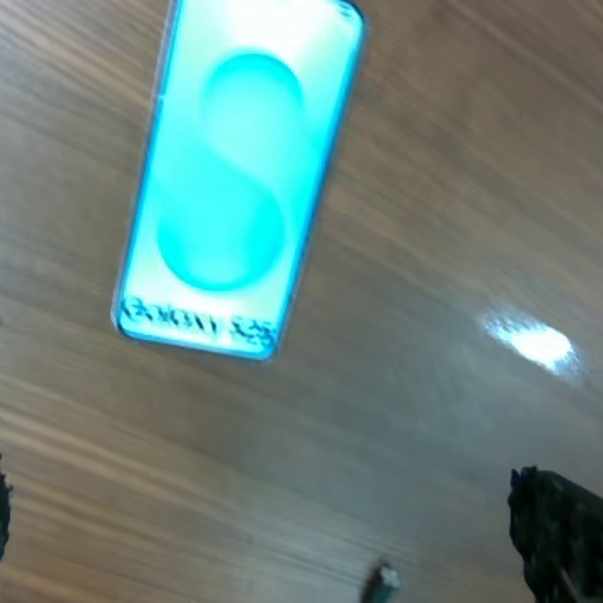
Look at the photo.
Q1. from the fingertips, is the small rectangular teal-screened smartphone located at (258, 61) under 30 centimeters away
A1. Yes.

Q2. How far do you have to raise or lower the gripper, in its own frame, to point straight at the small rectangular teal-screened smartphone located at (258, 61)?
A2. Up 6.4 centimeters.

